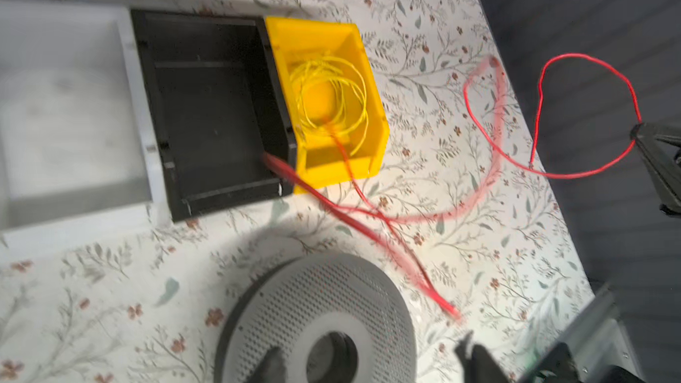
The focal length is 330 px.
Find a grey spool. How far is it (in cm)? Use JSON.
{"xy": [329, 304], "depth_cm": 33.6}
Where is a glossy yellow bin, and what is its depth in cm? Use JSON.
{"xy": [303, 39], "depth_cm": 39.9}
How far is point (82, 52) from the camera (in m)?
0.309
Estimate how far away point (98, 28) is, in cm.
29.0
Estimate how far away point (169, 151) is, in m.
0.283
